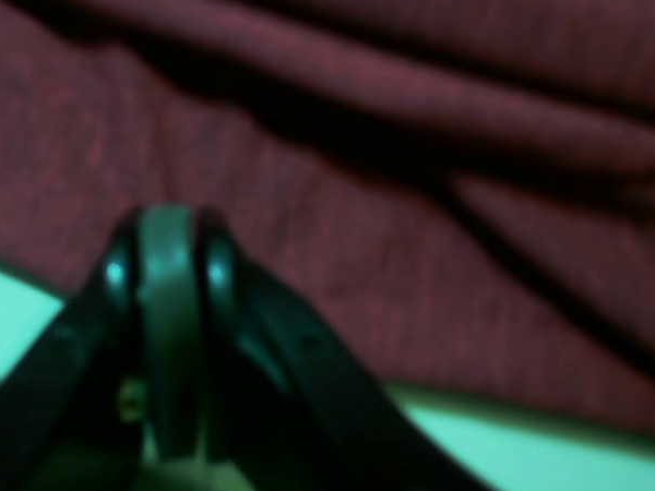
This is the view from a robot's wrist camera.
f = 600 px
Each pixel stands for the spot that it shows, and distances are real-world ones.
Pixel column 96, row 46 and pixel column 43, row 207 sit about 41 mm from each other.
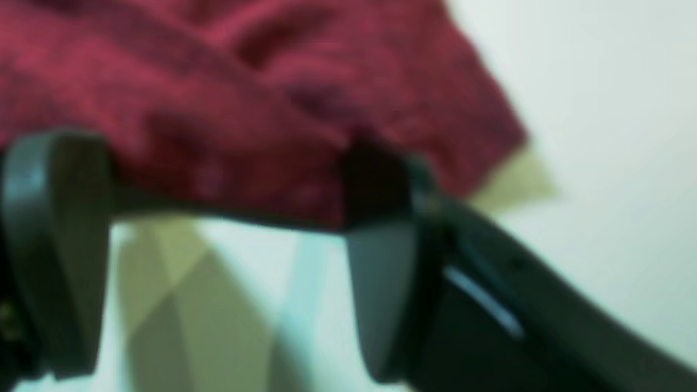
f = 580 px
Pixel column 575, row 123 and pixel column 623, row 182 sit about 16 mm from each other.
